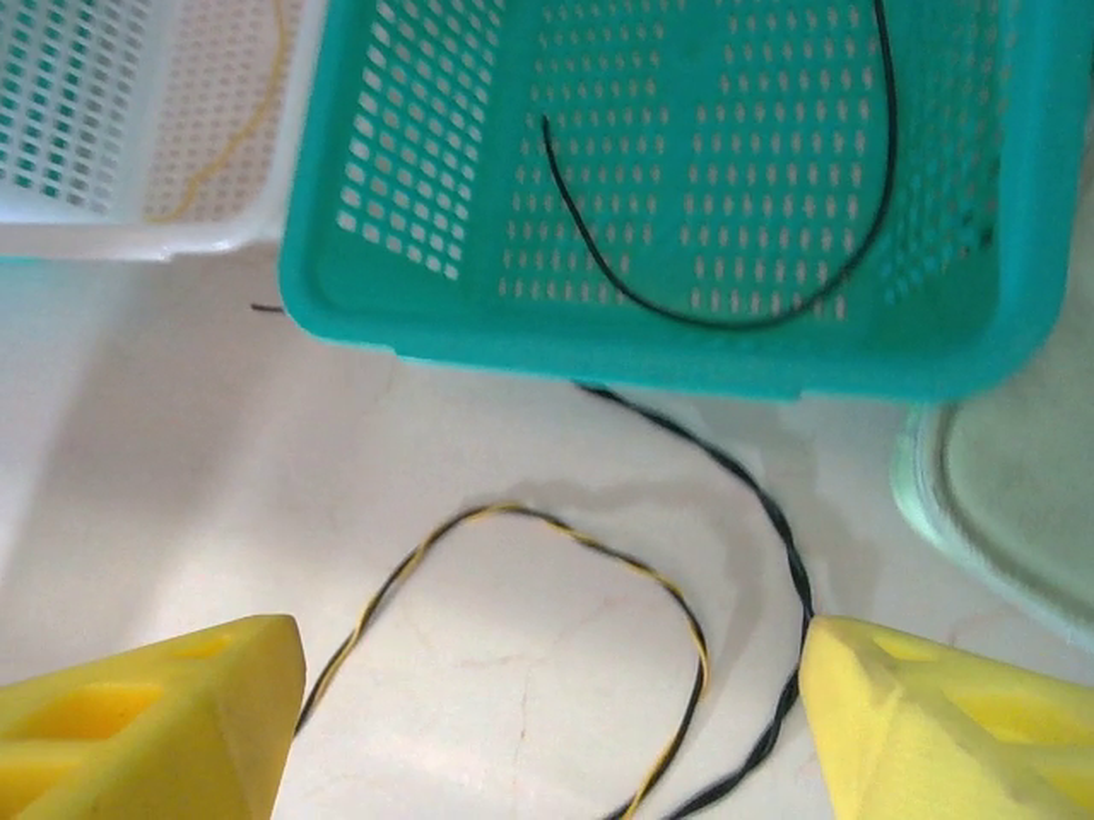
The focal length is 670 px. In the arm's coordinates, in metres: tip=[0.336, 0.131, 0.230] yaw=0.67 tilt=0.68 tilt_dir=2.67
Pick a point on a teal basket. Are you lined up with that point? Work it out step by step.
Teal basket: at (720, 128)
Spot straight below the gripper: (706, 553)
Error right in the picture: about 0.013 m
Error up in the picture: about 0.199 m
Picture right, in the arm's axes = (cos(yaw), sin(yaw)) = (cos(0.67), sin(0.67)) = (0.784, 0.621)
Picture up, in the arm's axes = (-sin(yaw), cos(yaw)) = (-0.621, 0.784)
Move = error right * picture right + error up * picture up = 0.013 * (0.784, 0.621) + 0.199 * (-0.621, 0.784) = (-0.113, 0.164) m
New position = tip + move = (0.336, 0.131) + (-0.113, 0.164) = (0.223, 0.295) m
Distance to move = sqrt((-0.113)^2 + 0.164^2) = 0.199 m
Lined up (within 0.02 m)? 0.199 >= 0.02, so no
